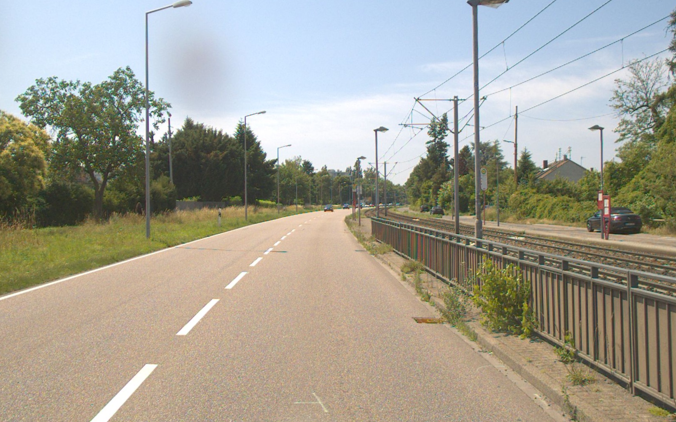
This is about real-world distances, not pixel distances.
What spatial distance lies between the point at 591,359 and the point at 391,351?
6.54 ft

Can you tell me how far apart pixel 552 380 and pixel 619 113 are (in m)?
61.0

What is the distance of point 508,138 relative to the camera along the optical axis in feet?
241

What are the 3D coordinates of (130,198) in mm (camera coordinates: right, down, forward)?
(-18173, -1027, 58988)

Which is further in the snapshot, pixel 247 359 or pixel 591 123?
pixel 591 123

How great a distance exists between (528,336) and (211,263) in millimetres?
10797

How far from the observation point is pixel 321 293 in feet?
37.9

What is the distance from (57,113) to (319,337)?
135ft

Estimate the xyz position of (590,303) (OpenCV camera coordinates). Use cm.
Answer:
(231, 81, 629)

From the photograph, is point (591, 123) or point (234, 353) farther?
point (591, 123)

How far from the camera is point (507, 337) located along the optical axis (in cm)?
747

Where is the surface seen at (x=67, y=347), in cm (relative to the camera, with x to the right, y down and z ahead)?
(-281, 136, 701)

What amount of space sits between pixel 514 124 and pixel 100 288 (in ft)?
216

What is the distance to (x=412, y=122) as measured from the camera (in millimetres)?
38099

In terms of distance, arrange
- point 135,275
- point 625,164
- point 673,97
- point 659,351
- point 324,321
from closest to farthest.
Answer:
point 659,351, point 324,321, point 135,275, point 673,97, point 625,164

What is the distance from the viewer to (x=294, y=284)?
41.7ft

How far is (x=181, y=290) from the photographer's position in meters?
11.7

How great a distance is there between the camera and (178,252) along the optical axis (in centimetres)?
2100

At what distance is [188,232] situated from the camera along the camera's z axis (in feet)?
103

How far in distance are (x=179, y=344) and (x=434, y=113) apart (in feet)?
107

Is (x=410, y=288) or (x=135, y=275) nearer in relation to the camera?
(x=410, y=288)

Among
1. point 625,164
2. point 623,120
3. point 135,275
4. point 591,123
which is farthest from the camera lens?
point 623,120

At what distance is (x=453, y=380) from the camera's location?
20.2ft
